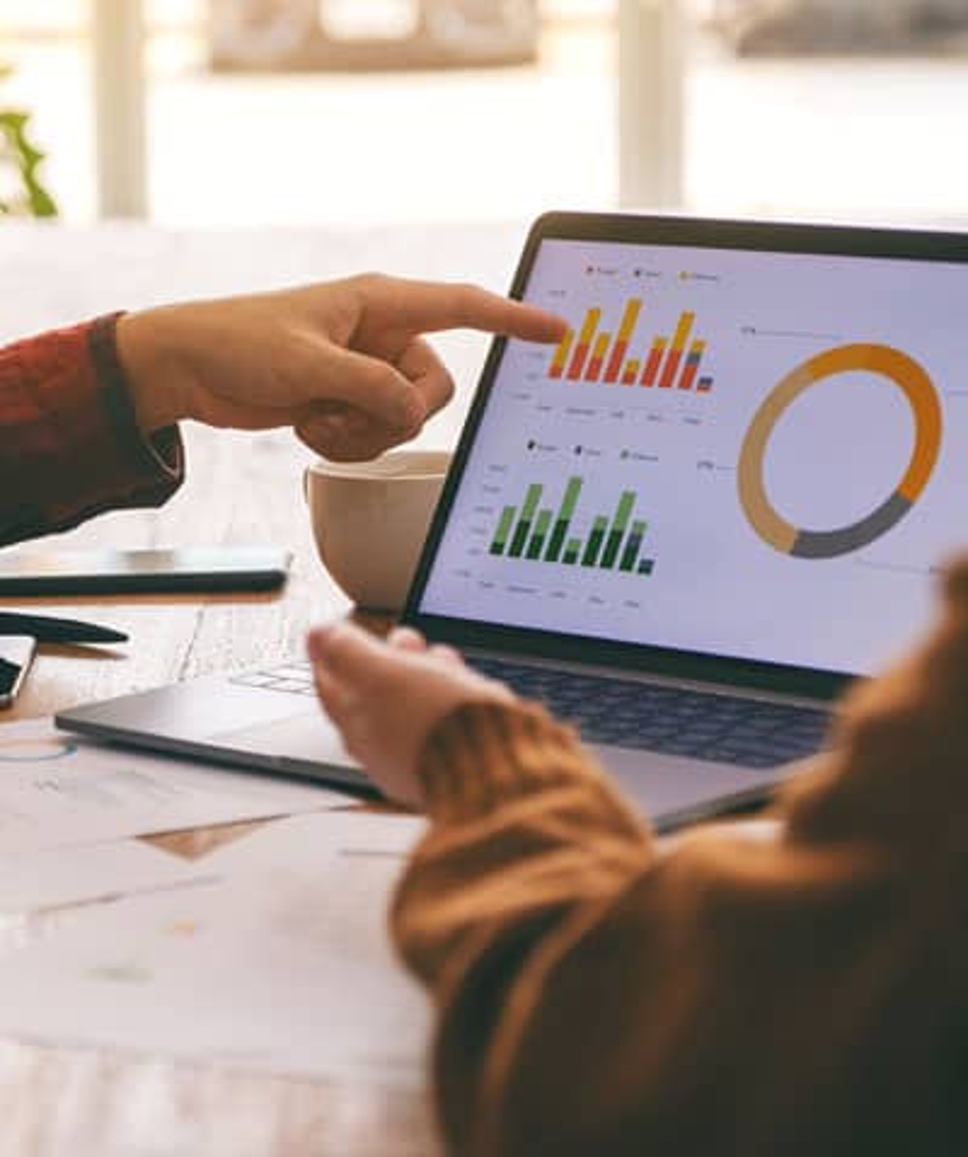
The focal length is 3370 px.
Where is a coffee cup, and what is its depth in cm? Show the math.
Pixel: (376, 521)
Edge pixels: (354, 601), (395, 451)
Span in the image = sqrt((395 - 354)^2 + (601 - 451)^2) = 156 px
Physical span ≈ 7.6 cm
Depth = focal length * physical span / span in the image = 3370 * 7.6 / 156 = 164.2 cm
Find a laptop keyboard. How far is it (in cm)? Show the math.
Pixel: (640, 715)
Edge pixels: (238, 676), (824, 739)
Span in the image = sqrt((824 - 238)^2 + (739 - 676)^2) = 589 px
Physical span ≈ 24.0 cm
Depth = focal length * physical span / span in the image = 3370 * 24.0 / 589 = 137.3 cm
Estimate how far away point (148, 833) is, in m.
1.283
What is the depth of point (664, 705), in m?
1.392
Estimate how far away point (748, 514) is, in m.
1.446
